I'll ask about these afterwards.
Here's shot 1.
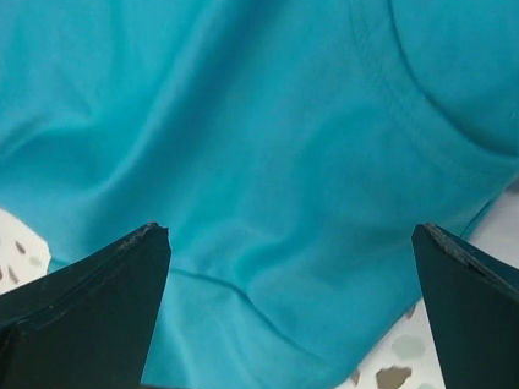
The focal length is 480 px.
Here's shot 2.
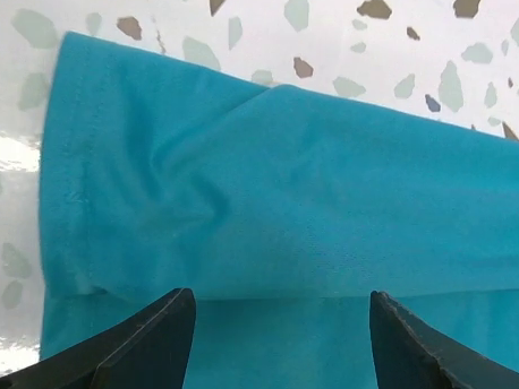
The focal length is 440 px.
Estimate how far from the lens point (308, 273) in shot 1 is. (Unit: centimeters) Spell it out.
twenty-two centimetres
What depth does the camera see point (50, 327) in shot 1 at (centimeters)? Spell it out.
eight centimetres
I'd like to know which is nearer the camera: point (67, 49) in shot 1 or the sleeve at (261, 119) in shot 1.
the sleeve at (261, 119) in shot 1
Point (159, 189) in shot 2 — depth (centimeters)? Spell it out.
nineteen centimetres
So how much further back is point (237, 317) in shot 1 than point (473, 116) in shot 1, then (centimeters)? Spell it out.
eight centimetres
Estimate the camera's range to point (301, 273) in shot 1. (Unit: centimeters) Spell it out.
twenty-two centimetres
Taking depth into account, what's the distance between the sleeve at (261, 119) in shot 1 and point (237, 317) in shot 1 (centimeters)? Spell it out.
ten centimetres
